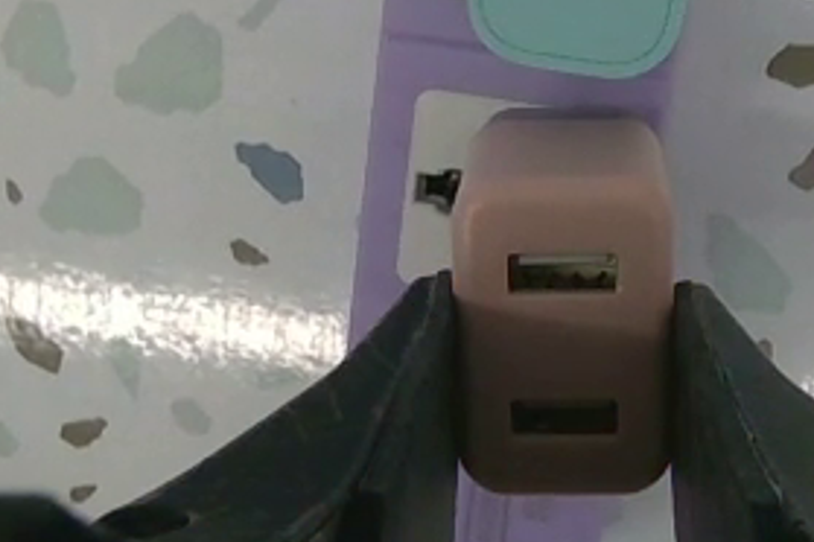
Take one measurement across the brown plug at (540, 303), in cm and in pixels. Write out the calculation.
Actual size ≈ 2.4 cm
Endpoints: (459, 303), (672, 303)
Apparent size = 672 − 459 = 213 px
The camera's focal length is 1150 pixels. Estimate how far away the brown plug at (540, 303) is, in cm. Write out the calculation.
Distance = focal length × actual size ÷ apparent size = 1150 × 2.4 ÷ 213 = 13.0 cm
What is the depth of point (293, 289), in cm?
23.1
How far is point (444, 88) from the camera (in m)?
0.190
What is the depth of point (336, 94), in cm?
22.3
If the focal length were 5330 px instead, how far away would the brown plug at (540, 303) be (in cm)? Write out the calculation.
Distance = focal length × actual size ÷ apparent size = 5330 × 2.4 ÷ 213 = 60.1 cm
